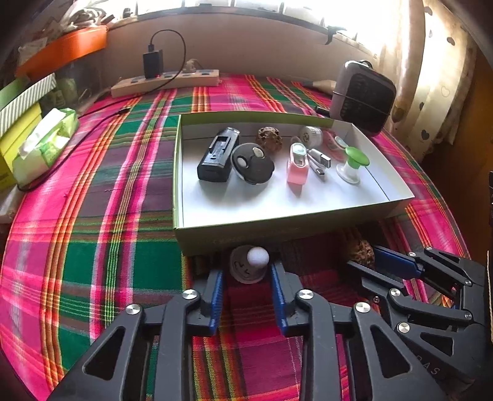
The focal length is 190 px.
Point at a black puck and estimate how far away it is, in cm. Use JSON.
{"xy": [252, 163], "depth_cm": 16.5}
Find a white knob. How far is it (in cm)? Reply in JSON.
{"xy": [253, 262], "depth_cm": 10.5}
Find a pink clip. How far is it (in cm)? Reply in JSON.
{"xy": [297, 164], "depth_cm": 17.6}
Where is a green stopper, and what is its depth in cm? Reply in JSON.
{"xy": [353, 165], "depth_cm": 18.8}
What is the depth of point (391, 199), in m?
0.188
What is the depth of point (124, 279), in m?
0.109
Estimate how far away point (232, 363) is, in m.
0.088
